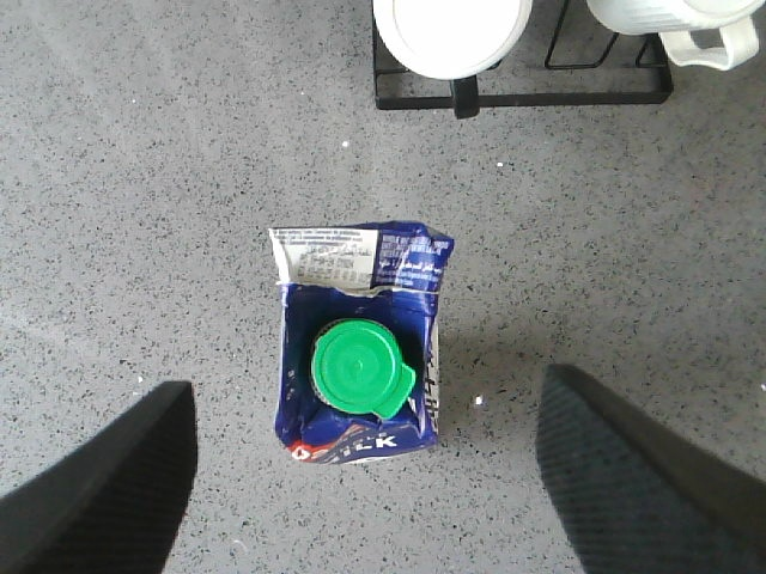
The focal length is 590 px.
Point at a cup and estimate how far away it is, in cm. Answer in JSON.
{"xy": [674, 18], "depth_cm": 33.6}
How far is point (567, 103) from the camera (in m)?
0.456
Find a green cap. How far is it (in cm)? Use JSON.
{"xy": [360, 373], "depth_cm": 19.8}
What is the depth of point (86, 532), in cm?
7.0
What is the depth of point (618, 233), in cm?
42.5
